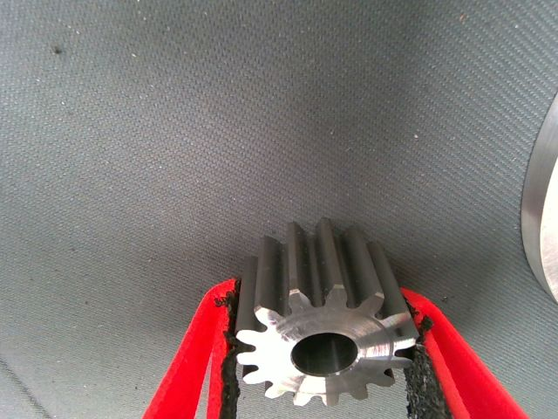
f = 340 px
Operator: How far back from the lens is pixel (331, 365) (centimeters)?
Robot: roughly 8 centimeters
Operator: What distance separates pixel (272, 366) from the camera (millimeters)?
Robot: roughly 77 millimeters
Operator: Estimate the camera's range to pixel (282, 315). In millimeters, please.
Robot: roughly 70 millimeters
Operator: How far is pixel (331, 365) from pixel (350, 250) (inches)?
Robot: roughly 1 inch
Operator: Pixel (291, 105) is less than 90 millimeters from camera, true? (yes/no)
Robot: yes
